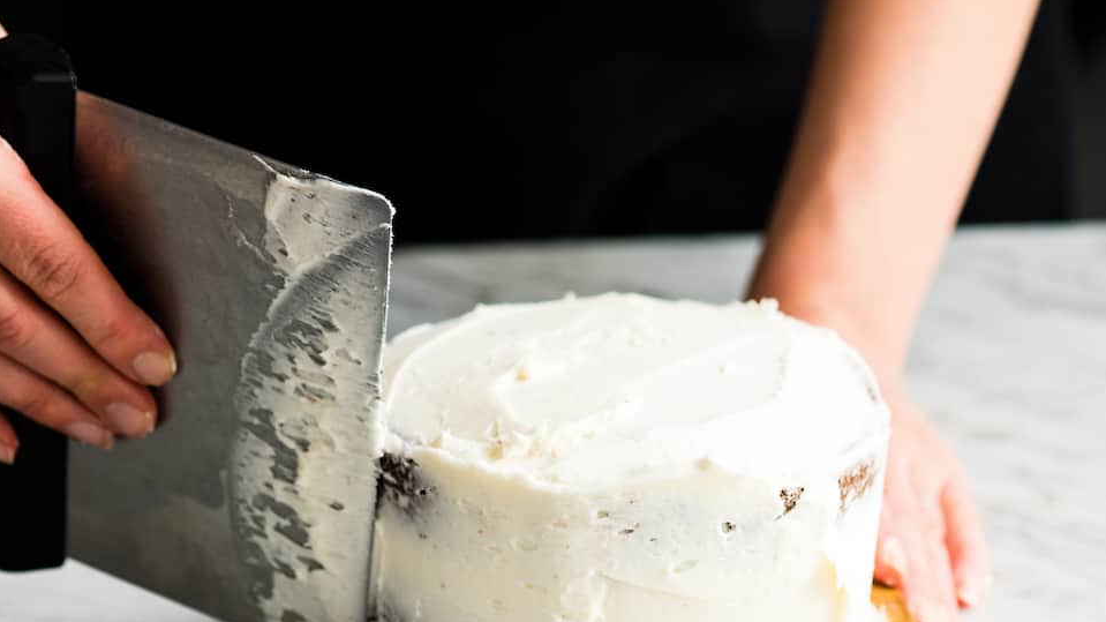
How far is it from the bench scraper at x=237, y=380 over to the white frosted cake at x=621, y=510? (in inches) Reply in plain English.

Going straight from the bench scraper at x=237, y=380 to the white frosted cake at x=621, y=510 covers 4.8 in.

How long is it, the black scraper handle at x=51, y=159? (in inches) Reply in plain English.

Based on the photo, the length of the black scraper handle at x=51, y=159 is estimated at 6.1 in.

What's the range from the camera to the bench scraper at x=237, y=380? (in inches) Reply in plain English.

Along the camera's viewing axis, the bench scraper at x=237, y=380 is 30.1 in out.

